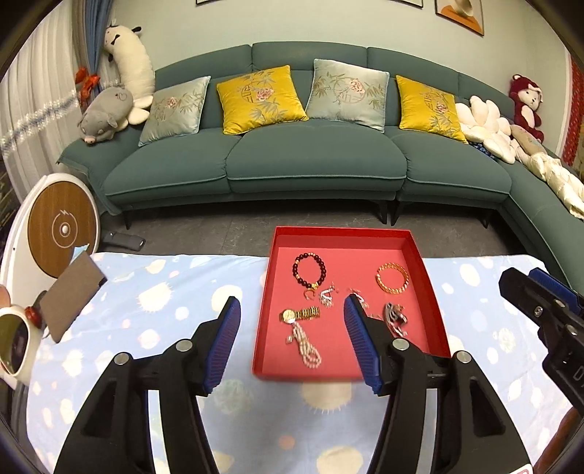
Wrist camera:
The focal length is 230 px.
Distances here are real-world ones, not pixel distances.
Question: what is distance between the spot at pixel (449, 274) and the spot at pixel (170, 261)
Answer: Roughly 525 millimetres in a straight line.

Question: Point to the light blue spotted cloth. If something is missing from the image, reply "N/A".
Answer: (164, 291)

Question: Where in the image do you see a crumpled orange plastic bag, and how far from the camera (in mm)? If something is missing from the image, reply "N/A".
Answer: N/A

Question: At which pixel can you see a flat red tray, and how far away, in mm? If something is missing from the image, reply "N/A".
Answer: (434, 313), 259 millimetres

